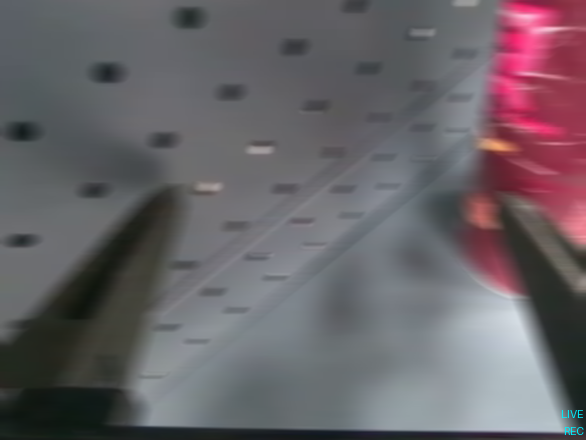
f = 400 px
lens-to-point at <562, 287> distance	0.090 m
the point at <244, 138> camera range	0.138 m
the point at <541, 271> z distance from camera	0.098 m
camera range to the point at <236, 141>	0.137 m
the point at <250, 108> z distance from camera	0.132 m
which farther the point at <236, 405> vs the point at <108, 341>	the point at <236, 405>
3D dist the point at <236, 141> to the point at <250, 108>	0.012 m
